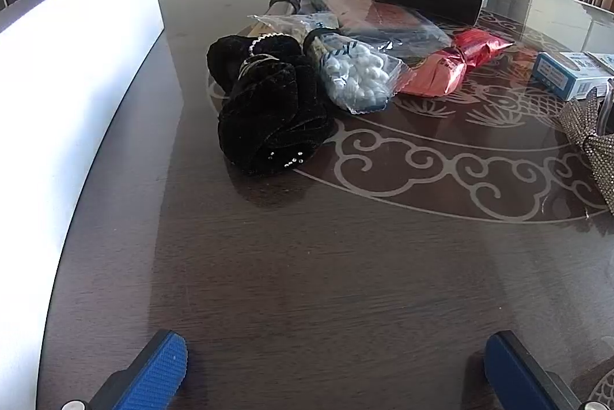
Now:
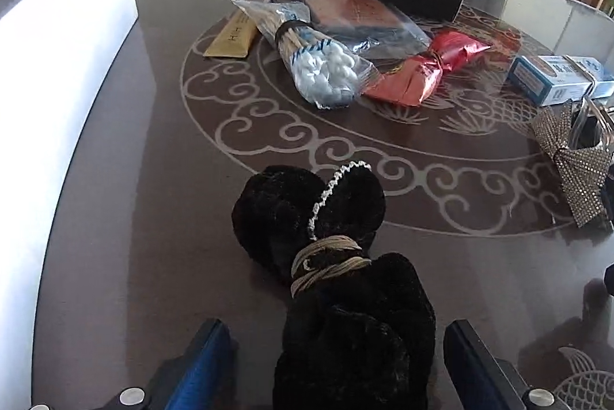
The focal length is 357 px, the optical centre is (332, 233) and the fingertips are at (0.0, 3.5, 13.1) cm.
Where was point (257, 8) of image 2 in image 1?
[283, 21]
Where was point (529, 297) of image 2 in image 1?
[567, 283]
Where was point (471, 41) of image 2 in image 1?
[493, 38]
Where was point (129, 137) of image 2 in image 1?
[155, 133]
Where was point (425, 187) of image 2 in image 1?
[455, 175]
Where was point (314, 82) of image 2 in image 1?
[344, 87]
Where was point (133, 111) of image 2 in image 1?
[159, 110]
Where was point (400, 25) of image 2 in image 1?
[421, 27]
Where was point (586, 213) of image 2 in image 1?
out of view
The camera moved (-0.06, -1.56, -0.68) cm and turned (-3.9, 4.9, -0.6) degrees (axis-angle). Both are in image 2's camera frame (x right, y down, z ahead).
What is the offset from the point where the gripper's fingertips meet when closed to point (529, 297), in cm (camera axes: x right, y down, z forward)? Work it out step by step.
Match in image 1: (567, 283)
Lens distortion: noticeable, but triangulation still works here
Without the rotation = (567, 283) rotated by (3.9, -4.9, 0.6) degrees = (524, 259)
Shift in y = 259 - 297 = -38 px
Pixels from centre = 259 - 233 = 26 px
Depth = (focal length * move down - pixels from centre * move ahead) / shift = (357 * (-1.56) - 26 * (-0.68)) / (-38) = (-556.92 - (-17.68)) / (-38) = -539.24 / (-38) = 14.2 cm
Right of the camera ~ 8.9 cm
Down from the camera ~ 2.9 cm
From the fingertips = (right, down, depth) - fingertips = (8.9, 2.9, 14.2) - (0.0, 3.5, 13.1) = (8.9, -0.6, 1.1) cm
Between the fingers? no
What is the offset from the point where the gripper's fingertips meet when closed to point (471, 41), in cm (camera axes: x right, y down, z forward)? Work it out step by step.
Match in image 1: (493, 38)
Lens distortion: too large to triangulate
Depth by eye ~ 21.4 cm
Right of the camera ~ 9.9 cm
Down from the camera ~ -13.7 cm
From the fingertips = (right, down, depth) - fingertips = (9.9, -13.7, 21.4) - (0.0, 3.5, 13.1) = (9.9, -17.2, 8.3) cm
Between the fingers? no
